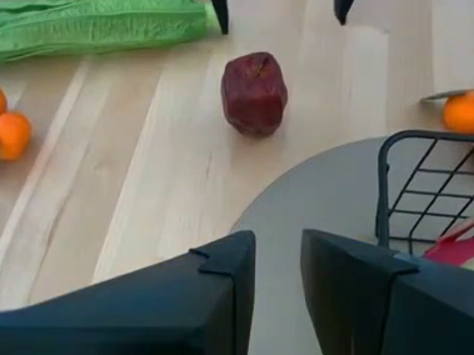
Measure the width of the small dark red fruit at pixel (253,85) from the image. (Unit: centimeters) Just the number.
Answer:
5.4
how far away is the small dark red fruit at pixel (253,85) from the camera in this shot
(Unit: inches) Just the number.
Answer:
13.0
